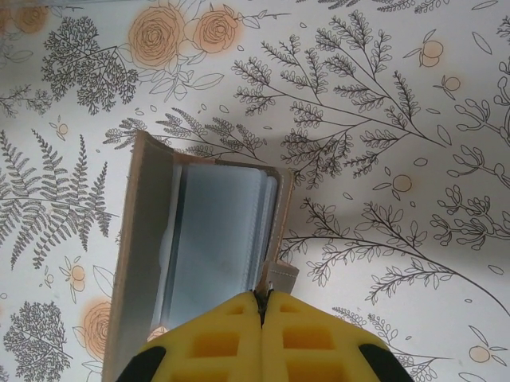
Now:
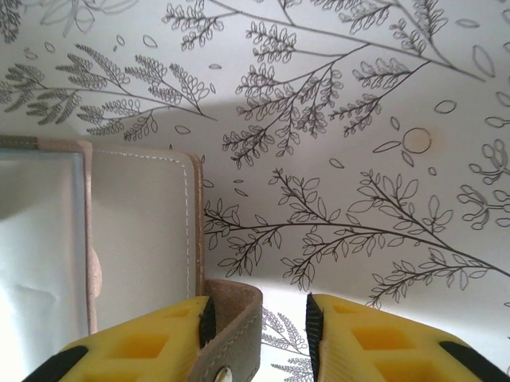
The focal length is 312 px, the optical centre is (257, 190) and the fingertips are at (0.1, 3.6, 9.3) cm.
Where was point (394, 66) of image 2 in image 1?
[387, 134]
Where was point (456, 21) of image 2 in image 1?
[426, 109]
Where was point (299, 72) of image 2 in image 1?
[324, 134]
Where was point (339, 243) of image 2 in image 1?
[348, 252]
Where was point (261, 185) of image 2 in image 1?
[295, 209]
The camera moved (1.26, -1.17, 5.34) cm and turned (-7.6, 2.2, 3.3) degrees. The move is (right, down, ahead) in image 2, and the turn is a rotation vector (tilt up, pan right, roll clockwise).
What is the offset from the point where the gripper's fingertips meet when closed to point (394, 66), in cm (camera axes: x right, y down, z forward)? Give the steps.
Match in image 1: (387, 134)
Lens distortion: small
Corrected for the turn = (387, 134) rotated by (7.6, -2.2, -3.3) degrees = (373, 84)
Disparity in x = 373 − 394 = -21 px
Pixels from centre = 373 − 257 = 116 px
Depth = (focal length × move right − pixels from centre × move ahead) ÷ disparity = (312 × 1.26 − 116 × 5.34) ÷ (-21) = (393.12 − 619.44) ÷ (-21) = -226.32 ÷ (-21) = 10.8 cm
Right of the camera = (x − centre x) × depth ÷ focal length = (394 − 257) × 10.8 ÷ 312 = 4.7 cm
Down from the camera = (y − centre y) × depth ÷ focal length = (66 − 190) × 10.8 ÷ 312 = -4.3 cm
From the fingertips = (right, down, depth) − fingertips = (4.7, -4.3, 10.8) − (0.1, 3.6, 9.3) = (4.6, -7.9, 1.5) cm
Would the fingertips close on that exact spot? no
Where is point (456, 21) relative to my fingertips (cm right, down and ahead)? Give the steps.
Match in image 1: (426, 109)
Lens distortion: small
Corrected for the turn = (426, 109) rotated by (7.6, -2.2, -3.3) degrees = (412, 55)
Disparity in x = 412 − 456 = -44 px
Pixels from centre = 412 − 257 = 155 px
Depth = (focal length × move right − pixels from centre × move ahead) ÷ disparity = (312 × 1.26 − 155 × 5.34) ÷ (-44) = (393.12 − 827.7) ÷ (-44) = -434.58 ÷ (-44) = 9.9 cm
Right of the camera = (x − centre x) × depth ÷ focal length = (456 − 257) × 9.9 ÷ 312 = 6.3 cm
Down from the camera = (y − centre y) × depth ÷ focal length = (21 − 190) × 9.9 ÷ 312 = -5.4 cm
From the fingertips = (right, down, depth) − fingertips = (6.3, -5.4, 9.9) − (0.1, 3.6, 9.3) = (6.2, -9.0, 0.6) cm
Would the fingertips close on that exact spot? no
